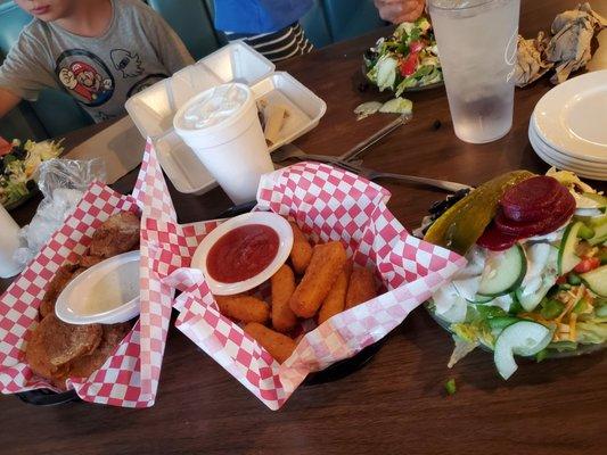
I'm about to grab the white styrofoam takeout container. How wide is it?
9.5 inches
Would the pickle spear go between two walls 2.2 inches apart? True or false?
true
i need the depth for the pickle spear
26.5 inches
